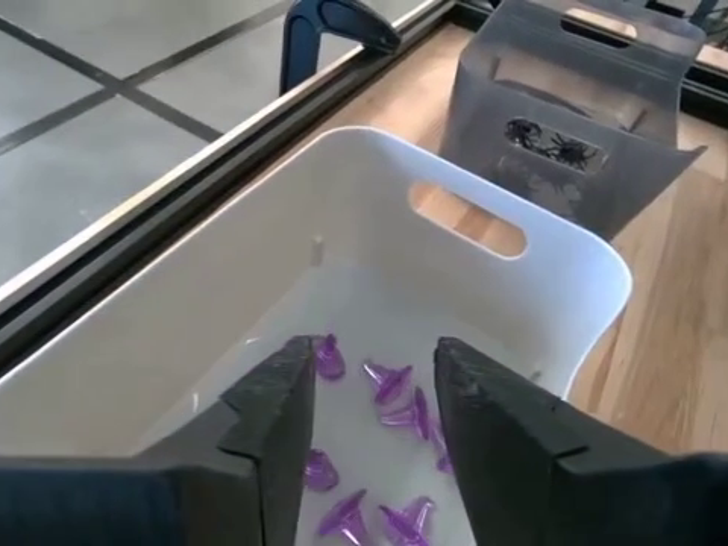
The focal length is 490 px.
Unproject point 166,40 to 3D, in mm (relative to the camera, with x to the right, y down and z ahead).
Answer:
(-869, -1023, 2105)

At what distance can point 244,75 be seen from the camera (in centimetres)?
200.8

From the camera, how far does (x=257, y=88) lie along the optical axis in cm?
195.1

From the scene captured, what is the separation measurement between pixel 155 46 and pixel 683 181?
2211 millimetres

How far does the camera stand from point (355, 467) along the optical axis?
0.199m

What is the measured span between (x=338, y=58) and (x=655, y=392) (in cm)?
32.2

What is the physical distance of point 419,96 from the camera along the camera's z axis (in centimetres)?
40.7

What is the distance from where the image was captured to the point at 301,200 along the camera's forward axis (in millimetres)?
221

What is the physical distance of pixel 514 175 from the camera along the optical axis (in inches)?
12.12

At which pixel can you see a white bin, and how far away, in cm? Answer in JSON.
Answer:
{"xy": [369, 191], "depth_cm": 23.8}

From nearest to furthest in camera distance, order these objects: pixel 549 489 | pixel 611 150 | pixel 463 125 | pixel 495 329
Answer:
pixel 549 489 → pixel 495 329 → pixel 611 150 → pixel 463 125

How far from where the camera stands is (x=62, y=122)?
164.2cm

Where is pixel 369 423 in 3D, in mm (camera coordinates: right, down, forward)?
(2, 65, 212)

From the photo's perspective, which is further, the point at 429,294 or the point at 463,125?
the point at 463,125

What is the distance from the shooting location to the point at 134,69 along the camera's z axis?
1.918 m

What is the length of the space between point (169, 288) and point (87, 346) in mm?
33

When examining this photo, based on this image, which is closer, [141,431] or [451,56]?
[141,431]

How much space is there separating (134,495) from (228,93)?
6.771ft
